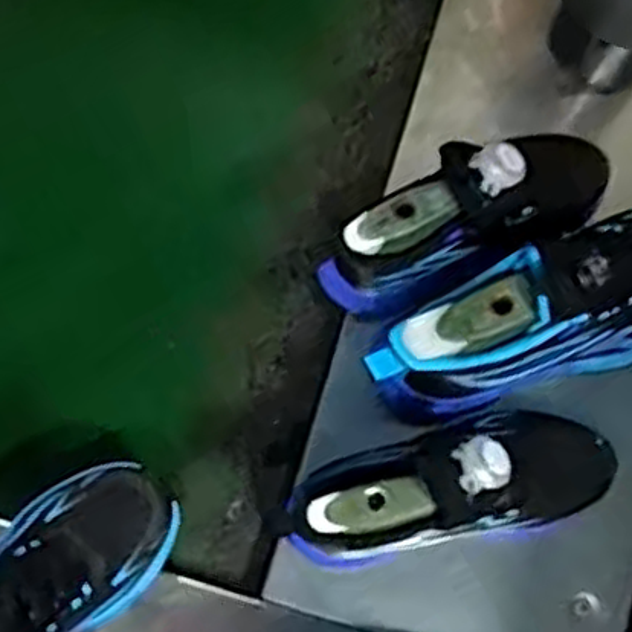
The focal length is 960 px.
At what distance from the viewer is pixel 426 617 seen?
25.75 inches

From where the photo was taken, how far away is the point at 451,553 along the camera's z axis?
66.1 centimetres

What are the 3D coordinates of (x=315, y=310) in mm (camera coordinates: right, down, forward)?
(-1, -4, 711)

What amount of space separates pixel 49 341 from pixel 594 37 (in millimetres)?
452

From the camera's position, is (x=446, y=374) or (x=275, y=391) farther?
(x=275, y=391)

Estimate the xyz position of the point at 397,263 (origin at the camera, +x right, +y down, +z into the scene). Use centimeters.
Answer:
(5.3, -3.4, 62.9)

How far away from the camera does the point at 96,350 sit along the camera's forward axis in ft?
2.29

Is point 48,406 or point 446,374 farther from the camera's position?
point 48,406

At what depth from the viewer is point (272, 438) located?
691 millimetres

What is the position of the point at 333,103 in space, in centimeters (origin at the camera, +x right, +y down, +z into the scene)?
(1.3, -16.7, 76.1)

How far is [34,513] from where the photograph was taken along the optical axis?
602 millimetres

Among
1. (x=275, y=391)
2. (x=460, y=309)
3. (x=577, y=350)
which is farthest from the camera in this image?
(x=275, y=391)

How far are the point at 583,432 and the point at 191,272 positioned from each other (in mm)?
303

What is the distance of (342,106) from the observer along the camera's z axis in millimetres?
758

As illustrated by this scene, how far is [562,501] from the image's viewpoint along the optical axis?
621mm

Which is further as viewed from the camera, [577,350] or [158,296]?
[158,296]

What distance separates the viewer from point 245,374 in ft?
2.29

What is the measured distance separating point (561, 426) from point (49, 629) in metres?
0.35

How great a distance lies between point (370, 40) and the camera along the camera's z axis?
0.77 metres

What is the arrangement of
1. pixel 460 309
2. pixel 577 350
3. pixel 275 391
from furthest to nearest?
pixel 275 391 > pixel 577 350 > pixel 460 309

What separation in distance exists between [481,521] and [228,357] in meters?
0.22

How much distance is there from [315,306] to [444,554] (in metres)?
0.20

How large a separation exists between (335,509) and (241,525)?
13.5cm
